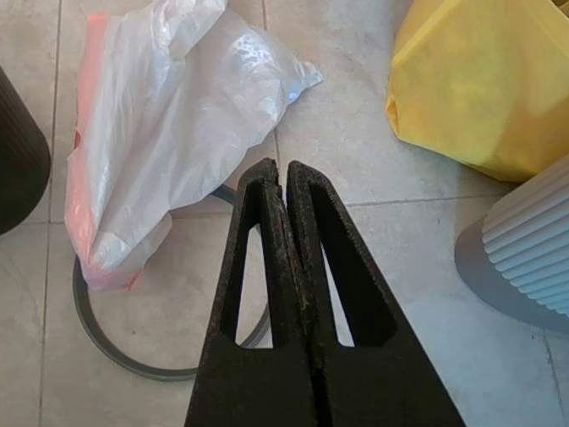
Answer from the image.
- the spot at pixel (101, 119) observed depth (mm): 504
- Distance (the spot at pixel (206, 182), the spot at pixel (298, 134)) (mm): 212
- distance the spot at pixel (101, 119) to the spot at pixel (170, 32) (mm): 139
- est. distance the spot at pixel (415, 170) to the spot at pixel (526, 265) (mm): 213
- the spot at pixel (415, 170) camera distance (mm): 732
- foreground pick, the spot at pixel (206, 182) vs the spot at pixel (298, 134): spot at pixel (206, 182)
- the spot at pixel (41, 135) depth (from camera) (mm): 682
